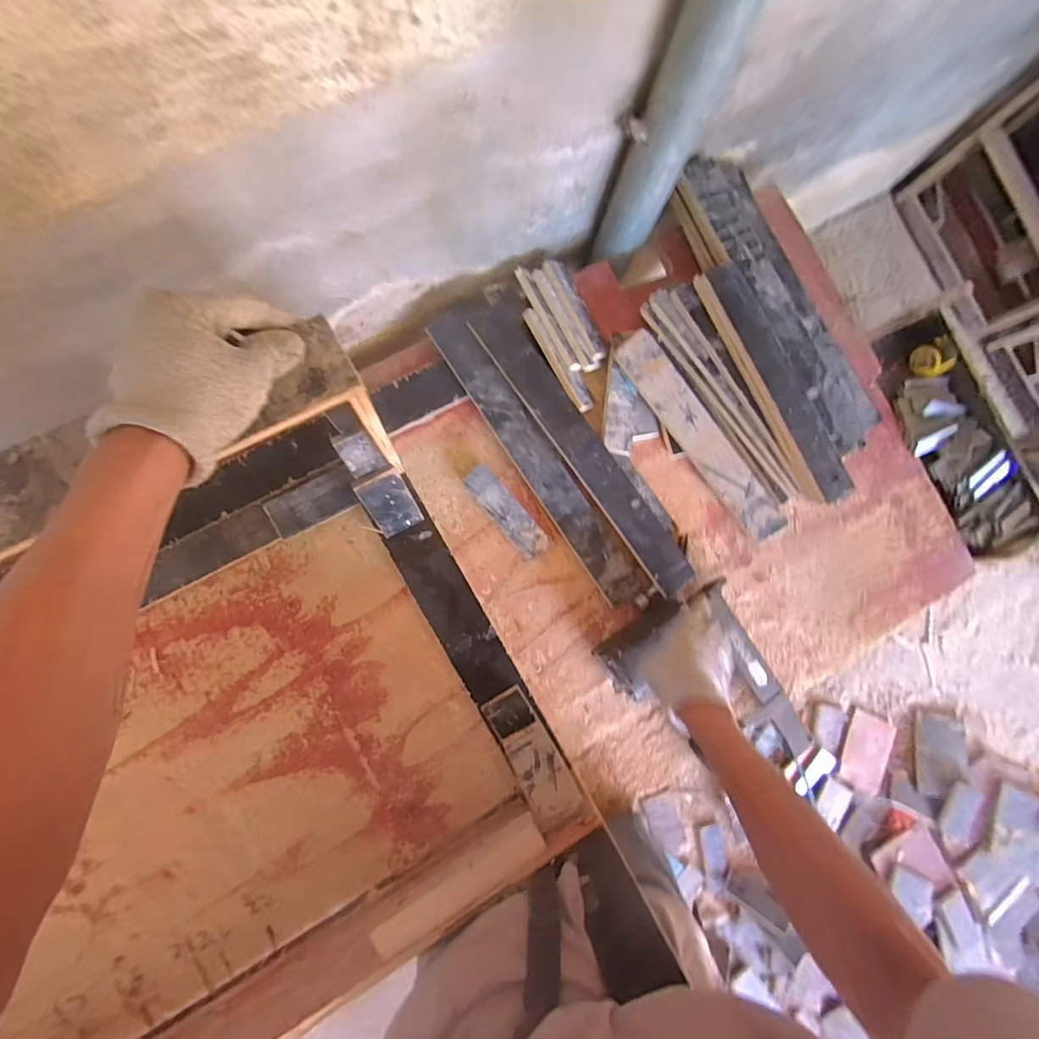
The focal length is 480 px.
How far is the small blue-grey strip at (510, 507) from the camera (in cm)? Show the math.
Endpoints: (471, 470), (541, 553)
True size ~ 16.7 cm
Apparent size = sqrt((541 - 471)**2 + (553 - 470)**2) = 109 px
Depth = focal length * true size / apparent size = 480 * 16.7 / 109 = 73.5 cm
